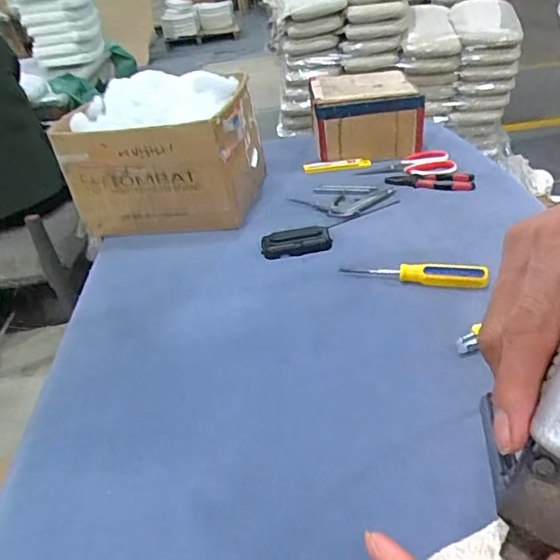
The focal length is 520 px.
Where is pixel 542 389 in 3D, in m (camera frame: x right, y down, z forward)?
(0.094, 0.039, 0.186)

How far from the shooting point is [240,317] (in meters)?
0.72

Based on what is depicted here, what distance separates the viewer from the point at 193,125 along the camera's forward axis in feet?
2.55

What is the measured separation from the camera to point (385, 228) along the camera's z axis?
86.6 cm

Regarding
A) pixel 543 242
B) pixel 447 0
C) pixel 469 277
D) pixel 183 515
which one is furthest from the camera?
pixel 447 0

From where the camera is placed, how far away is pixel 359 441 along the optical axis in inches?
20.41

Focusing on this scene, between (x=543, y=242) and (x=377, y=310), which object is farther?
(x=377, y=310)

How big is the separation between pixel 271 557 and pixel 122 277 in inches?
21.03

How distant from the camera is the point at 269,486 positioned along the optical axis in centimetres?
48.1

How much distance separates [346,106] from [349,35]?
3.003 feet

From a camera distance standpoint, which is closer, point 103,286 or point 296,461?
point 296,461

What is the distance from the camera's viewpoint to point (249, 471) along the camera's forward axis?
49.9 centimetres

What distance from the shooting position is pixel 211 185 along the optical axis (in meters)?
0.86

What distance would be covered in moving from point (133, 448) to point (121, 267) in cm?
39.8

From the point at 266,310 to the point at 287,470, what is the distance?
0.27m

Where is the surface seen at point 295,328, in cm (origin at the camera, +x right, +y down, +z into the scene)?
(2.0, 6.4, 68.4)

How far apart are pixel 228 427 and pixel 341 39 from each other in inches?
63.15

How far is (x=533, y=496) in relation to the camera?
18.7cm

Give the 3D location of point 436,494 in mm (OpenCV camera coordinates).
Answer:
(141, 194, 470)

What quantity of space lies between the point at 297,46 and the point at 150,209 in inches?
49.09

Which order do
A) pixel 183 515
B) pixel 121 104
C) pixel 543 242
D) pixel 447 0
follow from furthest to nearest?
pixel 447 0 > pixel 121 104 > pixel 183 515 > pixel 543 242

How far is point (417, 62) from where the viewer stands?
5.927 feet

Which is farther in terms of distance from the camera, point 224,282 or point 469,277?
point 224,282
